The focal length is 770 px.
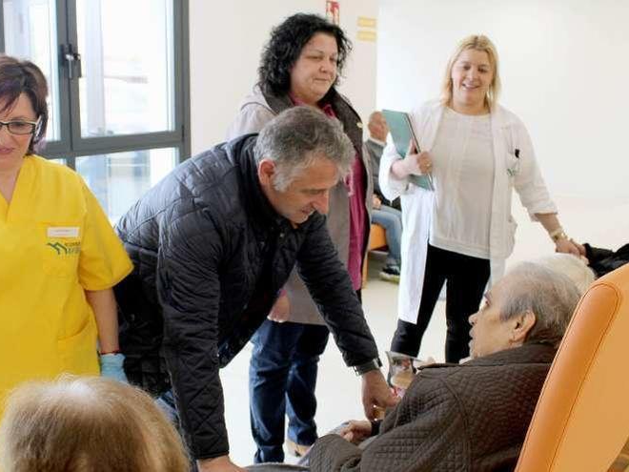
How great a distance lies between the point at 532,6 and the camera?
853 cm

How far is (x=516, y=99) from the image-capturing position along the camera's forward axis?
28.9 feet

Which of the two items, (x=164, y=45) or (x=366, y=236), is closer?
(x=366, y=236)

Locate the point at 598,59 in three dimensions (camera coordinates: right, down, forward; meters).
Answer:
(3.07, -1.91, 8.35)

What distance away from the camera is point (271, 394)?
2.36 metres

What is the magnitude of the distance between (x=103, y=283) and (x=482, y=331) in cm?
82

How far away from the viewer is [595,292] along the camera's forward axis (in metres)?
1.20

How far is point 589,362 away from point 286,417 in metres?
1.85

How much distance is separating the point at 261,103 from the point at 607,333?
54.1 inches

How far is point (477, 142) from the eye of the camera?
9.14ft

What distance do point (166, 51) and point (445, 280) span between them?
2083mm

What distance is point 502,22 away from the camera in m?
8.68

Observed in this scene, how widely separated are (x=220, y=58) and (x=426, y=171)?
188 centimetres

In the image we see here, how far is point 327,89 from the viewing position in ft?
7.88

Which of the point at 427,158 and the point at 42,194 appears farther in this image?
the point at 427,158

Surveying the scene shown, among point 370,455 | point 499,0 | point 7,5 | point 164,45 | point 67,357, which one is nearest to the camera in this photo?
point 370,455

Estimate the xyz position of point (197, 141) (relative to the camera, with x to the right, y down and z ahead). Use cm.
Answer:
(-65, -53, 426)

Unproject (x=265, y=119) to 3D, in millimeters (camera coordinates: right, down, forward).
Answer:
(-146, -345, 2269)

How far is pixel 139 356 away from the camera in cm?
174

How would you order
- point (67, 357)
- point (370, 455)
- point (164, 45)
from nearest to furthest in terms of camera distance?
point (370, 455), point (67, 357), point (164, 45)

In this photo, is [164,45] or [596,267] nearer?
[596,267]

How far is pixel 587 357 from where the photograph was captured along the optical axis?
3.95 feet

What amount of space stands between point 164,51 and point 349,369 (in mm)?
1980
